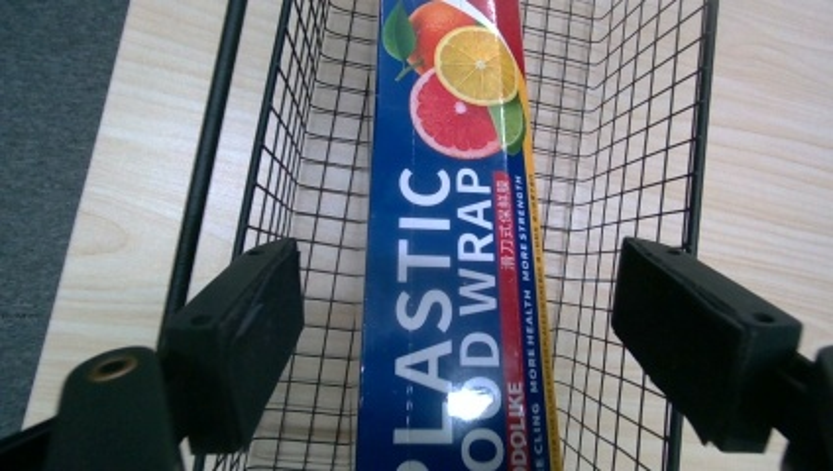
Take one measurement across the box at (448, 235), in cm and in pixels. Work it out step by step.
True span ≈ 4.5 cm
Opposite edges: (370, 235), (539, 235)
Apparent span = 539 − 370 = 169 px
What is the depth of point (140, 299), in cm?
18.6
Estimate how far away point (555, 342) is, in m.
0.218
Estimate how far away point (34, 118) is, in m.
0.769
